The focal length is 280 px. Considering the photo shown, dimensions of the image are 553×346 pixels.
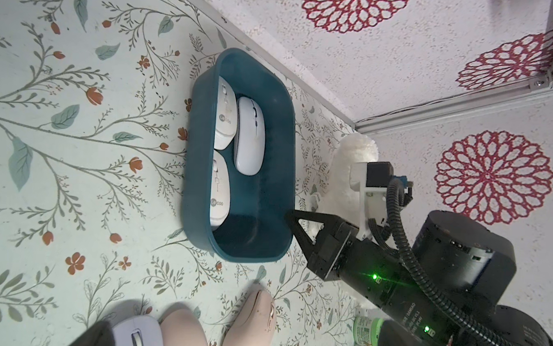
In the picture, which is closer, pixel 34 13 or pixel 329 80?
pixel 34 13

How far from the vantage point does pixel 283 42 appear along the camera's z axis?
52.7 cm

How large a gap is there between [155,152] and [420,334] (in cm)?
31.8

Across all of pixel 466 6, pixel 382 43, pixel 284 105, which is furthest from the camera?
pixel 382 43

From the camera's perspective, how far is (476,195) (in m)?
0.71

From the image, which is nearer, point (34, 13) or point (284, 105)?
point (34, 13)

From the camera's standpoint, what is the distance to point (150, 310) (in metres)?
0.28

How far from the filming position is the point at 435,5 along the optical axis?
473 millimetres

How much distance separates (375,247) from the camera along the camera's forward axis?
12.37 inches

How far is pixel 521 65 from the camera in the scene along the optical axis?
2.069 ft

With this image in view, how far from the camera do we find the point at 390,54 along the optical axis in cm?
58.3

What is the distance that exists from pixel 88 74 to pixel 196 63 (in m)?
0.14

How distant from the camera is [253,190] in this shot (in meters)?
0.42

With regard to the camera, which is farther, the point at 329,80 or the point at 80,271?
the point at 329,80

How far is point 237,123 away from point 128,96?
0.14 meters

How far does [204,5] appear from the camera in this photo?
1.292 ft

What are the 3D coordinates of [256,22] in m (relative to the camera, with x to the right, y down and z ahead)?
(-0.037, -0.238, 0.468)

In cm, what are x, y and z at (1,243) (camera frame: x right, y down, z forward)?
(-21.2, 5.1, 19.1)

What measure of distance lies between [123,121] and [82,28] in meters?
0.09

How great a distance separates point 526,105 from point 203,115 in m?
0.75

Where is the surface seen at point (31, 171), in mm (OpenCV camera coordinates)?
(-205, -2, 211)

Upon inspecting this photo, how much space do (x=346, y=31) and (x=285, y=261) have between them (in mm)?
397

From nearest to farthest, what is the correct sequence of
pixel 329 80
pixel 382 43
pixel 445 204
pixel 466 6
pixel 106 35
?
pixel 106 35, pixel 466 6, pixel 382 43, pixel 329 80, pixel 445 204
